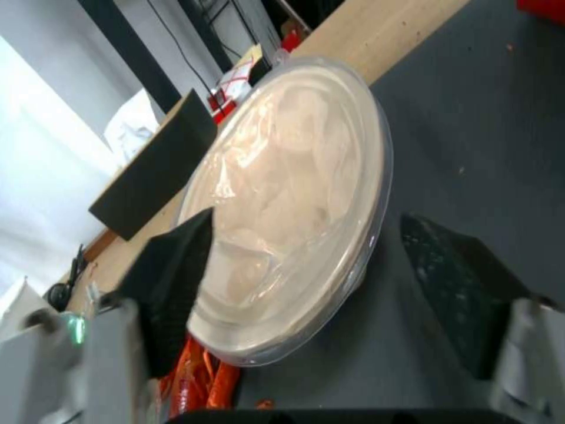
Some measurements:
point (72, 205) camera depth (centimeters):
59.9
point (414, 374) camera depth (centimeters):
14.2
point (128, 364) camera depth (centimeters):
6.8
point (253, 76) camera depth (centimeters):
102.6
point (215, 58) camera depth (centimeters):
110.3
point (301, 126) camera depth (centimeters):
21.9
